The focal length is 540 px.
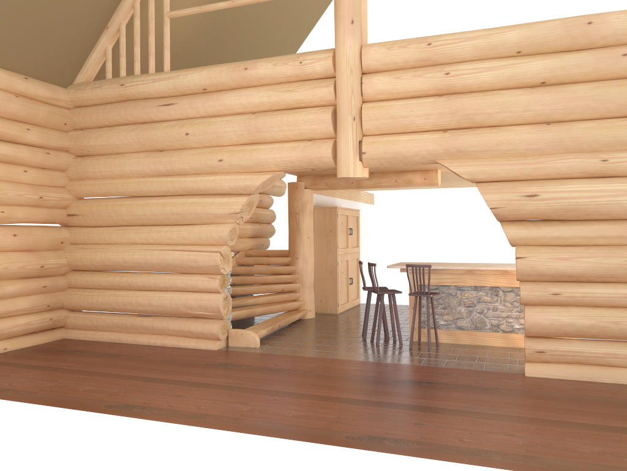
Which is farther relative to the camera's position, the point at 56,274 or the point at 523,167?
the point at 56,274

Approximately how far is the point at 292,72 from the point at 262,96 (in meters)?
0.58

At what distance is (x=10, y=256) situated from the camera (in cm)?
851

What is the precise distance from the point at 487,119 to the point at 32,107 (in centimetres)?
707

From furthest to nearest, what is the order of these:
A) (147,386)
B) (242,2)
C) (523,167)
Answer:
1. (242,2)
2. (523,167)
3. (147,386)

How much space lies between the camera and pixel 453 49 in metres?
7.24

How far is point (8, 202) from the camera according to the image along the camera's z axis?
27.9 feet

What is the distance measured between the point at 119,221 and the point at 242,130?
9.15ft

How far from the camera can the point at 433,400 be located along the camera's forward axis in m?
5.84

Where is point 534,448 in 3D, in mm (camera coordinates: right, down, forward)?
(1848, 1776, 4546)

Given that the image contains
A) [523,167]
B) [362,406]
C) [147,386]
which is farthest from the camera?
[523,167]

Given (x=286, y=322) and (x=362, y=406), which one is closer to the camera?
(x=362, y=406)

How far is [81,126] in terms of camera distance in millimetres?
9594

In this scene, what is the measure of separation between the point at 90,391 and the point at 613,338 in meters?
6.27

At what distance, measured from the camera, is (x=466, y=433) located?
4.87 meters

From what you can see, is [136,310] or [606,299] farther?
[136,310]

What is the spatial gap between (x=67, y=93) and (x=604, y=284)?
894 cm

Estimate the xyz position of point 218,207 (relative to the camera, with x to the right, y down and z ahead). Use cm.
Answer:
(-150, -44, 856)

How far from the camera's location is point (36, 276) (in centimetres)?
903

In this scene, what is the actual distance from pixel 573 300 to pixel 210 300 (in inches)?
202

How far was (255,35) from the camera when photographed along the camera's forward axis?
41.8 feet

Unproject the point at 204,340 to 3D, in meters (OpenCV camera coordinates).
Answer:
(-1.74, 1.67, 8.62)

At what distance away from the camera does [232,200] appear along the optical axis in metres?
8.52
